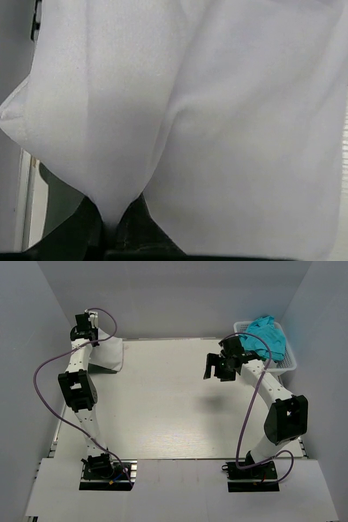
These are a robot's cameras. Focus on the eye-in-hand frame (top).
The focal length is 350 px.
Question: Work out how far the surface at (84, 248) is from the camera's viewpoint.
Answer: 7.9cm

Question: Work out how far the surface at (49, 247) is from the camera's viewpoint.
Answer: 7.8cm

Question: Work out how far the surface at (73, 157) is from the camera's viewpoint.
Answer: 12.7cm

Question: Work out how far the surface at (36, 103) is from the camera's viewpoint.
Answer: 12.5cm

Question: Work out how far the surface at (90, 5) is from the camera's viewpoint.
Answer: 12.3cm

